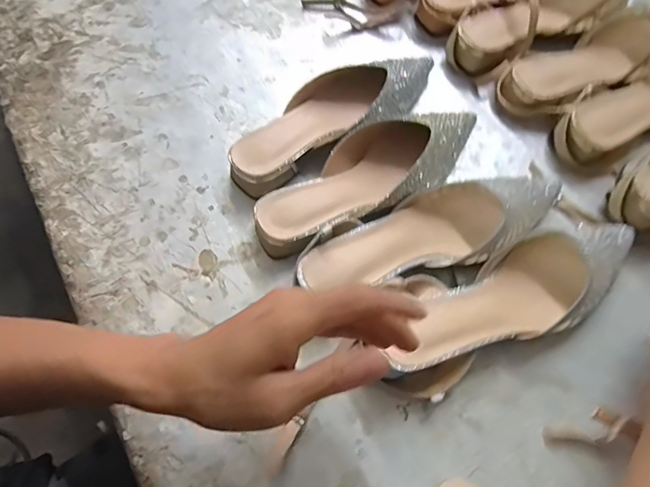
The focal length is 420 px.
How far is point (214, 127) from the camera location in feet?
1.492

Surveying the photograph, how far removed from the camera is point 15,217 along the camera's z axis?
48.12 inches

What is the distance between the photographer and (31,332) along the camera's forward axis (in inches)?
10.84

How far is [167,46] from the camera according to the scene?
511 mm

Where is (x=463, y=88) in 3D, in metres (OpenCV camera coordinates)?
(0.164, -0.184, 0.502)

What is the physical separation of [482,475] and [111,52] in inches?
22.72

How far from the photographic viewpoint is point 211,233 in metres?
0.405

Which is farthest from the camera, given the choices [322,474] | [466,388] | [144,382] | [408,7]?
[408,7]

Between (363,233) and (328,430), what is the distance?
0.546ft

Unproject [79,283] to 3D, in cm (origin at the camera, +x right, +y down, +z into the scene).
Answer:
(-21.9, 3.6, 37.8)

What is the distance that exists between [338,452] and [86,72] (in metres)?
0.483

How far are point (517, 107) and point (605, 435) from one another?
32.9 cm

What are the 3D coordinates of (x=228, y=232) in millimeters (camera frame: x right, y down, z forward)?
(-92, -10, 404)

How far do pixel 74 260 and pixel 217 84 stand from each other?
0.244 metres

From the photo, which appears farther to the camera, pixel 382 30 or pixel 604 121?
pixel 382 30

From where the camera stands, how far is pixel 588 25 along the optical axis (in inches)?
19.62

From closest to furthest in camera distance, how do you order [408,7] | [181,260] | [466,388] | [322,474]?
[322,474], [466,388], [181,260], [408,7]

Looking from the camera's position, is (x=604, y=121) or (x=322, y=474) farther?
(x=604, y=121)

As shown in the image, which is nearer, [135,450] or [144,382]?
[144,382]

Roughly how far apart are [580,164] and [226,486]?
0.450 meters

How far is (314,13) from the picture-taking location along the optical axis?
0.536m

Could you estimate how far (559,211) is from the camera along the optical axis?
426 millimetres

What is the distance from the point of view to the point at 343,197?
0.396 metres
